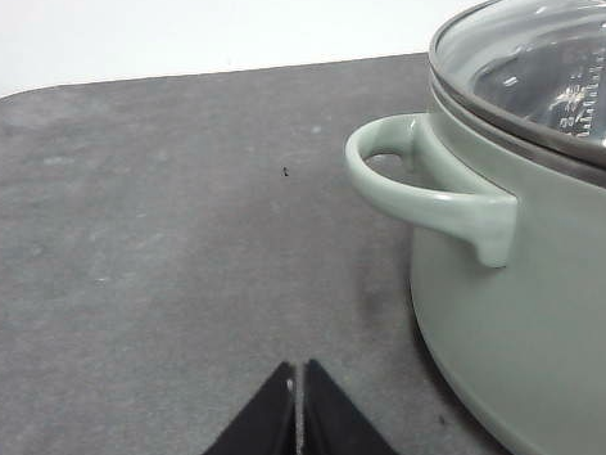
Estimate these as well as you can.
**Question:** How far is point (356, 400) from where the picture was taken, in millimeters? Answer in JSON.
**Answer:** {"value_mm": 272}

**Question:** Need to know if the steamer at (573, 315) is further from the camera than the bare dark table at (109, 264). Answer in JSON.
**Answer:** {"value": false}

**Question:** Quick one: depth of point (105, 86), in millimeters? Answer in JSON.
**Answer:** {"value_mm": 733}

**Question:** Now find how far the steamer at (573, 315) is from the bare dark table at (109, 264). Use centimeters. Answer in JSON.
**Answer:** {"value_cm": 30.0}

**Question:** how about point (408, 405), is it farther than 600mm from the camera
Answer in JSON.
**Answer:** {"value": false}

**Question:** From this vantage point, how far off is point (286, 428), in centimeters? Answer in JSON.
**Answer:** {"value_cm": 9.8}

